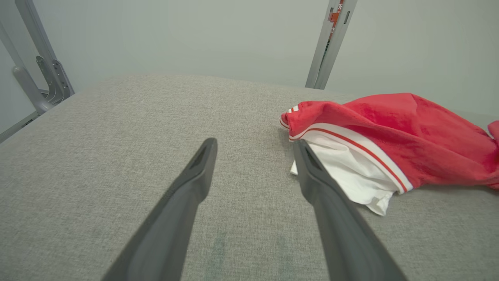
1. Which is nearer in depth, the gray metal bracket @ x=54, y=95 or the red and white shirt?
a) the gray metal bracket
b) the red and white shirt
b) the red and white shirt
